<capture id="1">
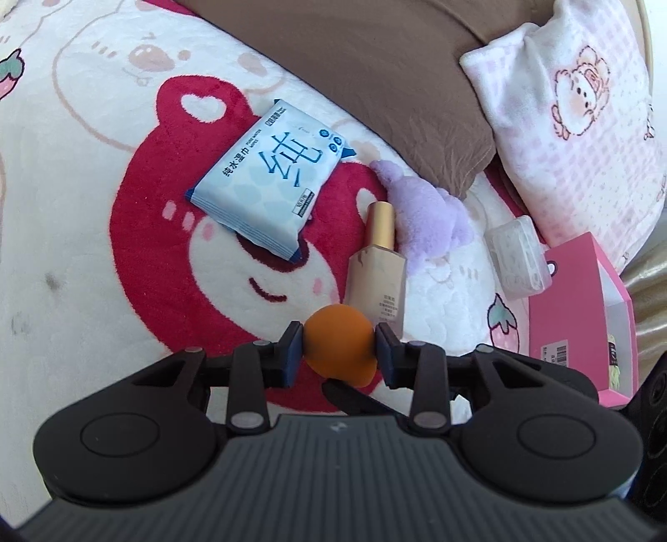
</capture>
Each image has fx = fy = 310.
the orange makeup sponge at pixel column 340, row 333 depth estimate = 136 mm
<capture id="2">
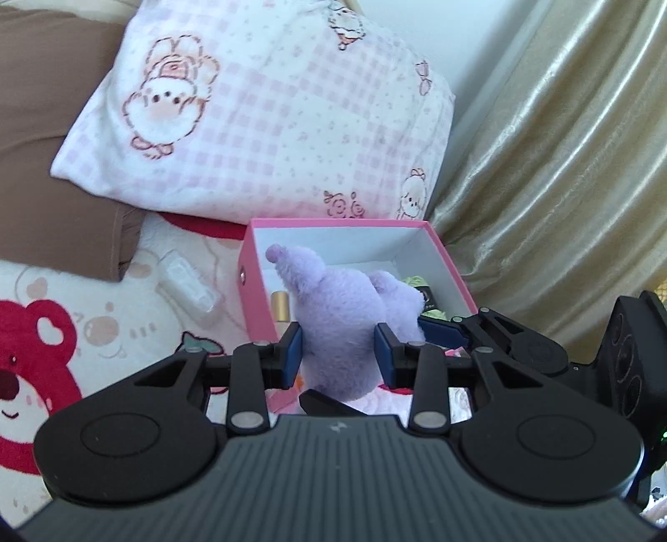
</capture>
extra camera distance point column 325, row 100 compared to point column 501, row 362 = 335 mm
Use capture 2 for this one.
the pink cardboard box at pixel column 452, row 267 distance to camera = 444 mm
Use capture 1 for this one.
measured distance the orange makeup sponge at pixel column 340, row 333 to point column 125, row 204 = 149 mm
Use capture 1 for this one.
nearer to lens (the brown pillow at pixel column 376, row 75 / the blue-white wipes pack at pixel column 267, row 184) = The blue-white wipes pack
